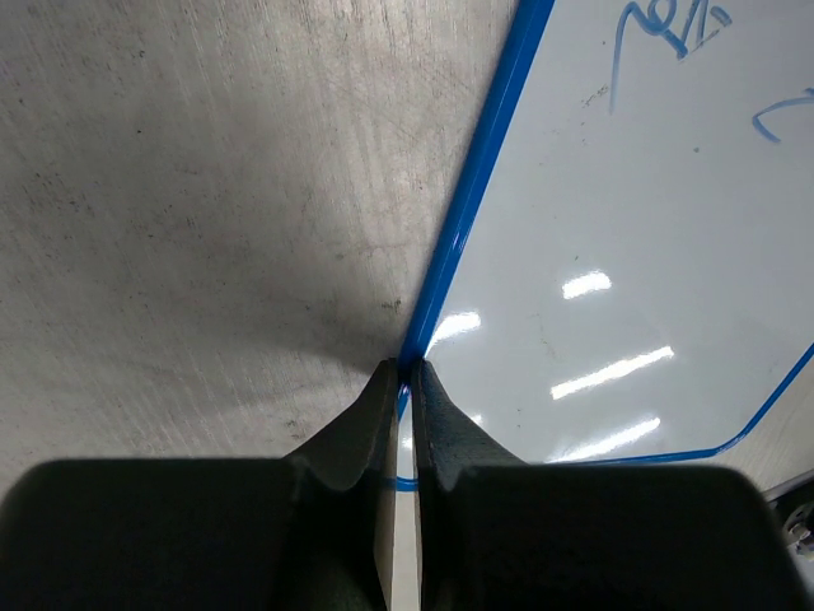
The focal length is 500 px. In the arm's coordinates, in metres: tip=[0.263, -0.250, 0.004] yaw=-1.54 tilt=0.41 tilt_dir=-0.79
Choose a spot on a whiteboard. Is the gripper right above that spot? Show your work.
Whiteboard: pixel (626, 317)
Where the gripper would land: (385, 372)
Offset right in the image ≈ 0.084 m
Offset up in the image ≈ 0.004 m
Image right, in the arm's axes = (cos(yaw), sin(yaw)) = (cos(-1.54), sin(-1.54)) = (0.031, -1.000)
Image up, in the arm's axes = (-sin(yaw), cos(yaw)) = (1.000, 0.031)
Move = offset right × image right + offset up × image up = 0.084 × (0.031, -1.000) + 0.004 × (1.000, 0.031) = (0.007, -0.084) m
New position = tip + move = (0.263, -0.250) + (0.007, -0.084) = (0.270, -0.334) m
Length of the move = √(0.007² + (-0.084)²) = 0.084 m
Lined up (within 0.02 m)? 0.084 ≥ 0.02, so no
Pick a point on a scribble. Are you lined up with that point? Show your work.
Scribble: pixel (786, 105)
Where the gripper would land: (385, 372)
Offset right in the image ≈ 0.117 m
Offset up in the image ≈ 0.071 m
Image right, in the arm's axes = (cos(yaw), sin(yaw)) = (cos(-1.54), sin(-1.54)) = (0.031, -1.000)
Image up, in the arm's axes = (-sin(yaw), cos(yaw)) = (1.000, 0.031)
Move = offset right × image right + offset up × image up = 0.117 × (0.031, -1.000) + 0.071 × (1.000, 0.031) = (0.075, -0.115) m
New position = tip + move = (0.263, -0.250) + (0.075, -0.115) = (0.338, -0.365) m
Length of the move = √(0.075² + (-0.115)²) = 0.137 m
Lined up (within 0.02 m)? 0.137 ≥ 0.02, so no
